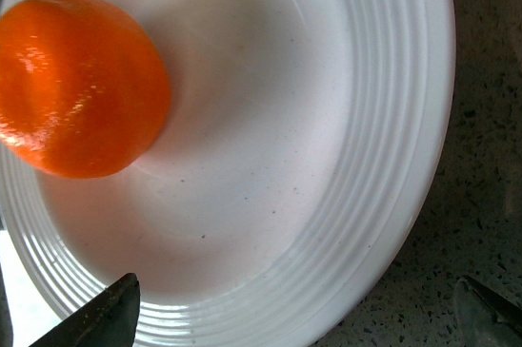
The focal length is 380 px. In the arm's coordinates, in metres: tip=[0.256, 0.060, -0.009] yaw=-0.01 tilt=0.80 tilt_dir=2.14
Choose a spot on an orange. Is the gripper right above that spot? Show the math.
Orange: pixel (73, 86)
Going straight down, the gripper lands at: (319, 281)
Error right in the picture ≈ -0.078 m
Error up in the picture ≈ 0.064 m
Picture right, in the arm's axes = (cos(yaw), sin(yaw)) = (cos(-0.01), sin(-0.01)) = (1.000, -0.010)
Picture up, in the arm's axes = (-sin(yaw), cos(yaw)) = (0.010, 1.000)
Move = error right × picture right + error up × picture up = -0.078 × (1.000, -0.010) + 0.064 × (0.010, 1.000) = (-0.077, 0.065) m
Target = tip + move = (0.256, 0.060) + (-0.077, 0.065) = (0.179, 0.125) m
Length of the move = √((-0.077)² + 0.065²) = 0.101 m
Lined up (within 0.02 m)? 0.101 ≥ 0.02, so no
